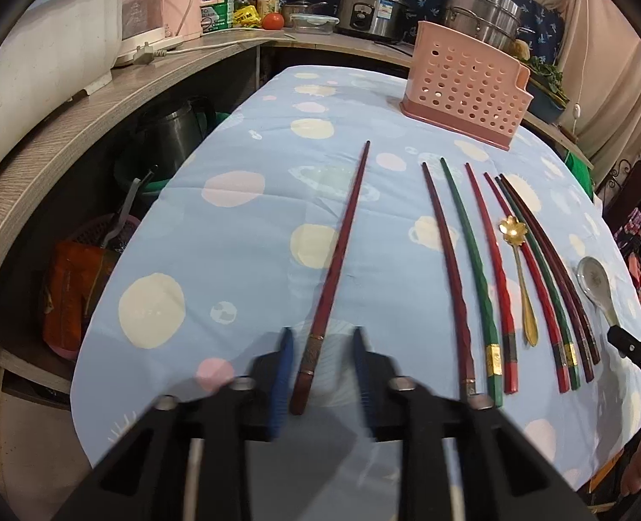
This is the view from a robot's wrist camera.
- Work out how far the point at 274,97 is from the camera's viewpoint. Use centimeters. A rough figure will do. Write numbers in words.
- Thirty centimetres.
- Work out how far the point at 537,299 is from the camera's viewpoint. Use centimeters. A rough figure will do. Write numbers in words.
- Fifteen centimetres.
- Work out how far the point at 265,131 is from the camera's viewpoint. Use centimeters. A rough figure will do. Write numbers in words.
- Twenty-four centimetres.
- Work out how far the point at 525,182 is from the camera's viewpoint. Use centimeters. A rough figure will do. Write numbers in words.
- Twenty-five centimetres.
